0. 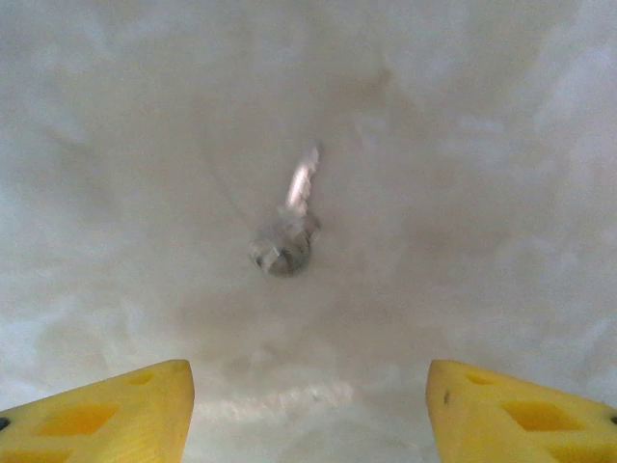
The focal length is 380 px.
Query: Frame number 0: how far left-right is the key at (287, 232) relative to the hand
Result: Left: 0.007 m
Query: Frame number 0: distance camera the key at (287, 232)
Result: Approximately 0.110 m
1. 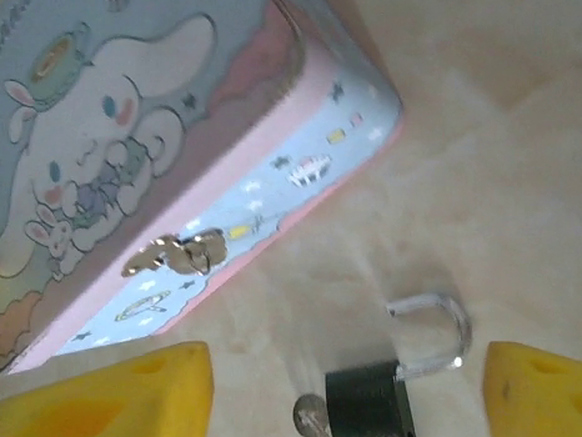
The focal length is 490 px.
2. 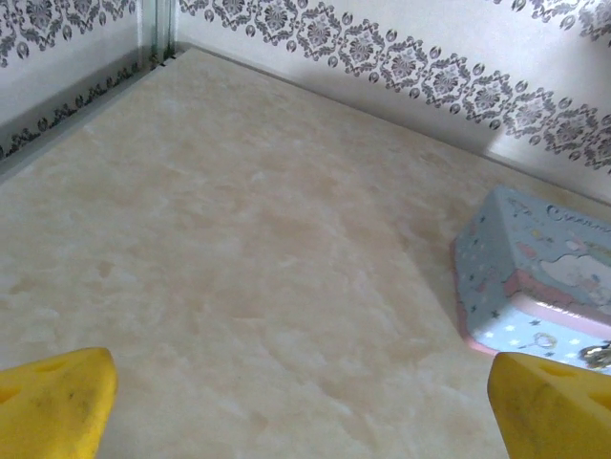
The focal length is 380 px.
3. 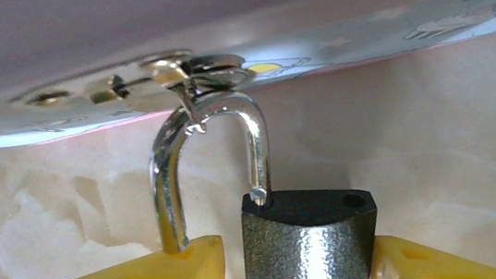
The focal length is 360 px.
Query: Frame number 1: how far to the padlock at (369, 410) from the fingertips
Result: Approximately 0.091 m
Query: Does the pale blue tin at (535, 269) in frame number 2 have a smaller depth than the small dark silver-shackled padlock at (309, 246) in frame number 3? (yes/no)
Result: No
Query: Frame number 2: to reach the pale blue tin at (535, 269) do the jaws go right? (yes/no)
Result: Yes
